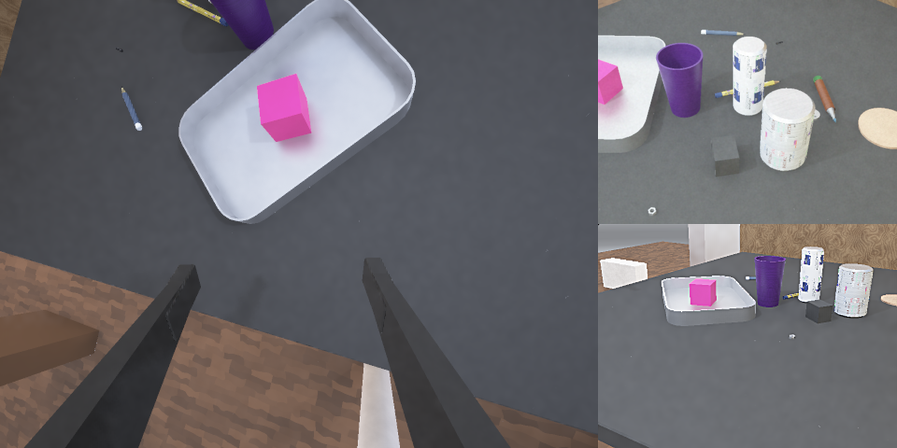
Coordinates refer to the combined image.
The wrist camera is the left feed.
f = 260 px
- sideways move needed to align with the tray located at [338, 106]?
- 6.8 cm right
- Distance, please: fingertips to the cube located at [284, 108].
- 23.9 cm
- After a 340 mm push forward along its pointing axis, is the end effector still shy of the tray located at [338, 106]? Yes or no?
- No
